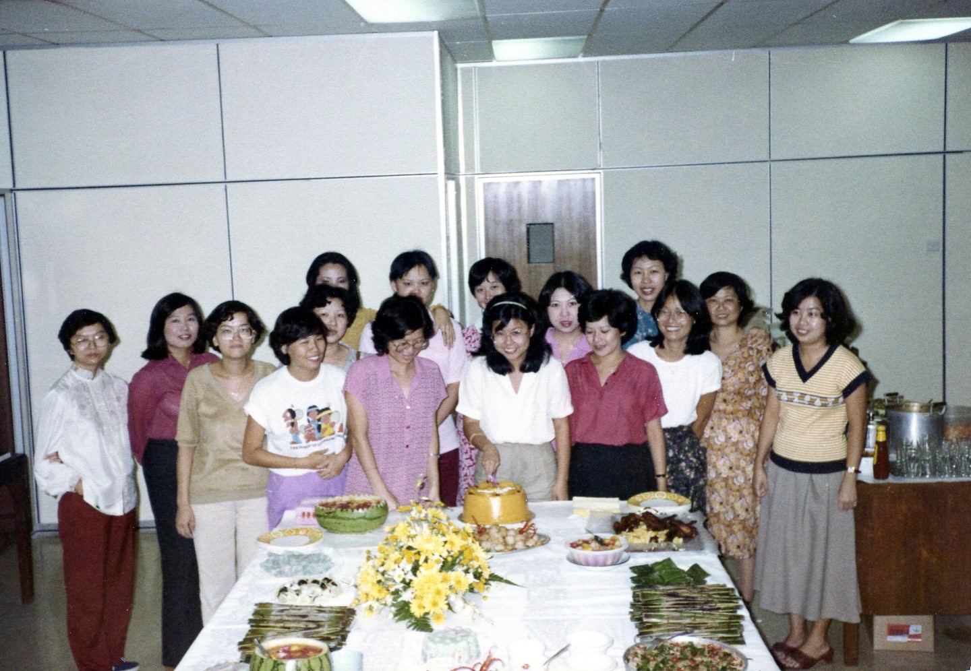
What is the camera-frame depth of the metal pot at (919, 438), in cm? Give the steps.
Opposite edges: (915, 401), (915, 477)
Actual size across the view ≈ 32.7 cm
Size in the image = 477 − 401 = 76 px
Focal length ≈ 860 px
Depth = focal length × actual size ÷ size in the image = 860 × 32.7 ÷ 76 = 370.0 cm
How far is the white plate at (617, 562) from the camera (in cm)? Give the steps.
Opposite edges: (567, 560), (630, 557)
Actual size across the view ≈ 18.3 cm
Size in the image = √((630 − 567)² + (560 − 557)²) = 63 px
Depth = focal length × actual size ÷ size in the image = 860 × 18.3 ÷ 63 = 249.8 cm
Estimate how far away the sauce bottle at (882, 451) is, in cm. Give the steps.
Opposite edges: (881, 423), (881, 479)
Actual size across the view ≈ 23.4 cm
Size in the image = 479 − 423 = 56 px
Depth = focal length × actual size ÷ size in the image = 860 × 23.4 ÷ 56 = 359.4 cm
